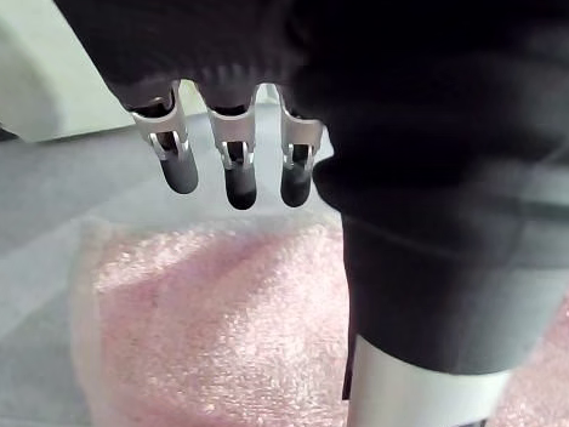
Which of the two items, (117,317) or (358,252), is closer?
(358,252)

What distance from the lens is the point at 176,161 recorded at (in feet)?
0.53

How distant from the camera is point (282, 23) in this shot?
6.5 centimetres

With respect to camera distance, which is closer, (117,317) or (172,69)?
(172,69)

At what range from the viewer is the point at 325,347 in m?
0.18

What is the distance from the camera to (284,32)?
66 mm

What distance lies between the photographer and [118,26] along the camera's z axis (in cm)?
7.9

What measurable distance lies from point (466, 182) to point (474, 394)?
0.118ft

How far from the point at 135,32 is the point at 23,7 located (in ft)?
0.33

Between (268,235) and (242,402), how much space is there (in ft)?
0.28

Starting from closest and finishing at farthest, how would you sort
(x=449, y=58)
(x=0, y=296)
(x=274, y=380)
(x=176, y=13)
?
(x=449, y=58)
(x=176, y=13)
(x=274, y=380)
(x=0, y=296)

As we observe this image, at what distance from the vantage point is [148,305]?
202mm

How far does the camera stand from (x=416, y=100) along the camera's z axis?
5.0 cm

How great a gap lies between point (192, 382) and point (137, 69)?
0.15 meters

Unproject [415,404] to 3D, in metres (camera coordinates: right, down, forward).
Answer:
(0.023, 0.033, 0.059)

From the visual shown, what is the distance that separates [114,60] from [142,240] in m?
0.14

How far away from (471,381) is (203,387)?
0.15m

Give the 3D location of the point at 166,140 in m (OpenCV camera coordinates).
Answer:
(-0.045, -0.028, 0.150)

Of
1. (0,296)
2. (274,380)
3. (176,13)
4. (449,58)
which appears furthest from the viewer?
(0,296)

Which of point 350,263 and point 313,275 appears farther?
point 313,275

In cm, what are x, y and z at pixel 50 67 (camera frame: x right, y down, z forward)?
(-10.4, -6.4, 18.0)

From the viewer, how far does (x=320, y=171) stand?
0.07 meters

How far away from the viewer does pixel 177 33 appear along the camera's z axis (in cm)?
7.7
